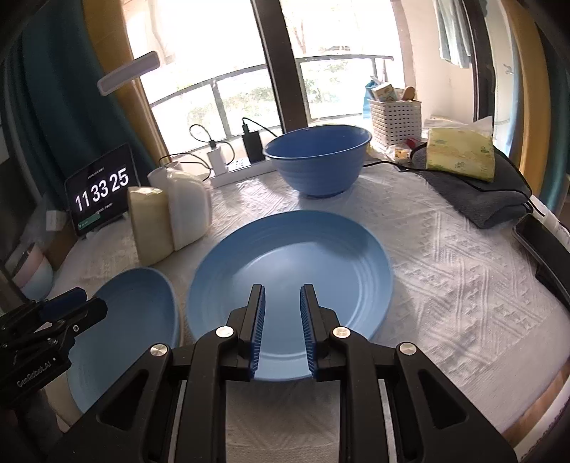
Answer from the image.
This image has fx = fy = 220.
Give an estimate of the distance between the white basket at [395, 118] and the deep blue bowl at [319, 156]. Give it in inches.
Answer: About 10.3 in, straight-line.
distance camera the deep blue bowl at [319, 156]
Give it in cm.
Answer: I'd say 24.6 cm.
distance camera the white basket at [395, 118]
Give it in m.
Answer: Roughly 0.360 m.
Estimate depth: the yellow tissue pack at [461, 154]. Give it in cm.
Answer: Looks like 22.7 cm.
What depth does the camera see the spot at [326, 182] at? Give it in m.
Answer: 0.286 m from the camera.
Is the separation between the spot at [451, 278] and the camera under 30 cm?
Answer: yes
